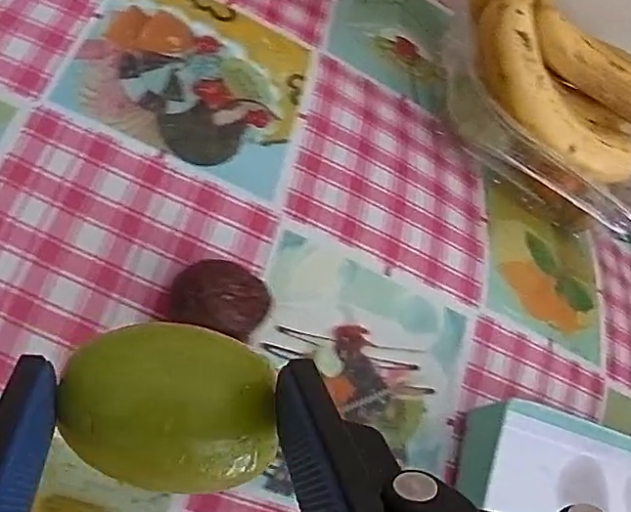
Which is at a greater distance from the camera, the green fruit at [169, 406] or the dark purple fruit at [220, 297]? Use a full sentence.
Out of the green fruit at [169, 406] and the dark purple fruit at [220, 297], the one further from the camera is the dark purple fruit.
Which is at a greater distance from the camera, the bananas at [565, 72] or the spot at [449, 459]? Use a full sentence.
Out of the bananas at [565, 72] and the spot at [449, 459], the one further from the camera is the bananas at [565, 72].
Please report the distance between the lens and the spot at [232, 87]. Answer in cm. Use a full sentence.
Along the camera's viewing axis, the spot at [232, 87] is 29.9 cm out.
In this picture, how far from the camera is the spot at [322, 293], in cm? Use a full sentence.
The camera is separated from the spot at [322, 293] by 28.2 cm.
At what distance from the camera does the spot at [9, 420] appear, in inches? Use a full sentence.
The range from the camera to the spot at [9, 420] is 3.2 in.
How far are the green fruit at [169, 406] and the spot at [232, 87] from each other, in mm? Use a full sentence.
Between the green fruit at [169, 406] and the spot at [232, 87], the distance is 223 mm.
